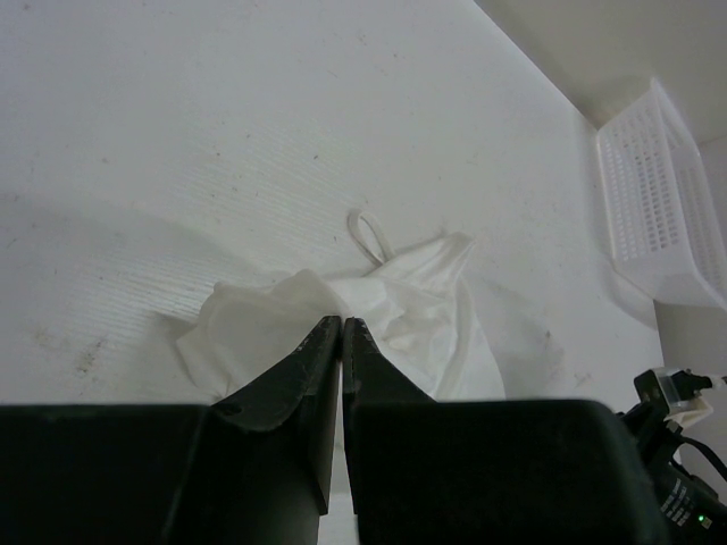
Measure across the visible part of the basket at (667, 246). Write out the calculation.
Physical size ≈ 32.9 cm
Edge pixels: (635, 102), (680, 304)
Size in pixels = √((680 - 635)² + (304 - 102)²) = 207 px
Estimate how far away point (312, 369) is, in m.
0.10
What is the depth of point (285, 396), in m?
0.08
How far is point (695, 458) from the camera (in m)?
0.69
